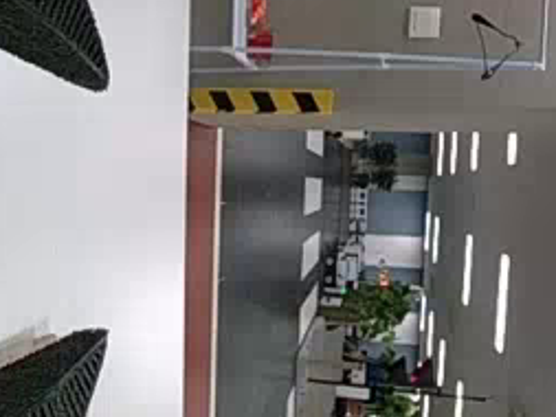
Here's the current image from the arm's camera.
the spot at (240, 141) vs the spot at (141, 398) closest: The spot at (141, 398)
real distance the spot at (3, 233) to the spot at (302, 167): 6.18 metres
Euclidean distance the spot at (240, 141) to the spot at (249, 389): 2.13 metres
